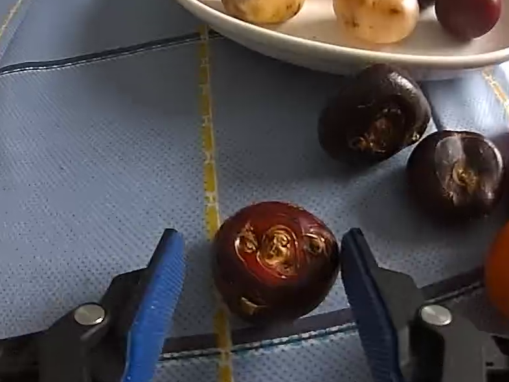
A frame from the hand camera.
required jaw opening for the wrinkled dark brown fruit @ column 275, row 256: 36mm.
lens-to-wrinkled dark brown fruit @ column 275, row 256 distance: 108mm.
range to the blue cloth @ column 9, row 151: 175mm.
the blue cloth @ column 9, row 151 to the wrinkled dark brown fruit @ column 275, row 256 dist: 151mm.
